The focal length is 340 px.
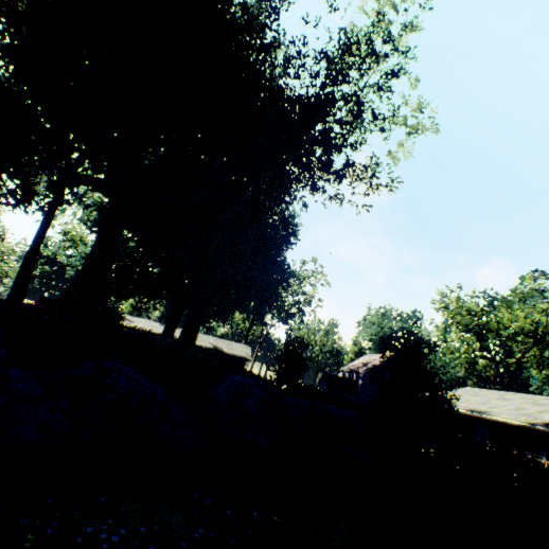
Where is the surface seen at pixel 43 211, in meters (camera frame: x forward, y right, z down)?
(29.99, -19.99, -5.48)

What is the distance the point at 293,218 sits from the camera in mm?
37669

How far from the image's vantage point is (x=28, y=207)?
1095 inches

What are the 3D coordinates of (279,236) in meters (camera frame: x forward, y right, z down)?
(37.62, 0.56, -4.17)

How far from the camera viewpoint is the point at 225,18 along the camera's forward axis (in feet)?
56.6

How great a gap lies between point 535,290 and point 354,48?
81220mm

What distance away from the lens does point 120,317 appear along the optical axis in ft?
56.5

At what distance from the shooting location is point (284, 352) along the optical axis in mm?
38303

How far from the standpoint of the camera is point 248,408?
463 inches

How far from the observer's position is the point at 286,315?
6391 centimetres

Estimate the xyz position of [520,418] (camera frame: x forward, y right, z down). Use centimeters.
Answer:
(1949, 1433, 835)

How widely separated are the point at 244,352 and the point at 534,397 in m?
35.2

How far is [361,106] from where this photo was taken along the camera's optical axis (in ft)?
50.9

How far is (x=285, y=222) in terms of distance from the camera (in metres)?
36.6

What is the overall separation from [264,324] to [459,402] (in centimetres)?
3933
